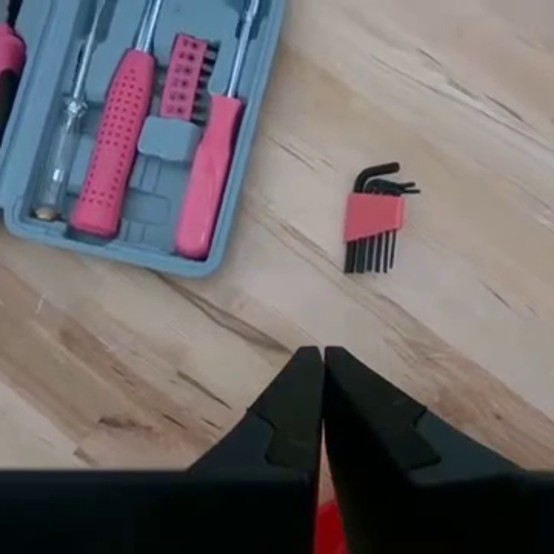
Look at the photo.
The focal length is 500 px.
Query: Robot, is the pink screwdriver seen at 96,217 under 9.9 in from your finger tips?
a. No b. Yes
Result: b
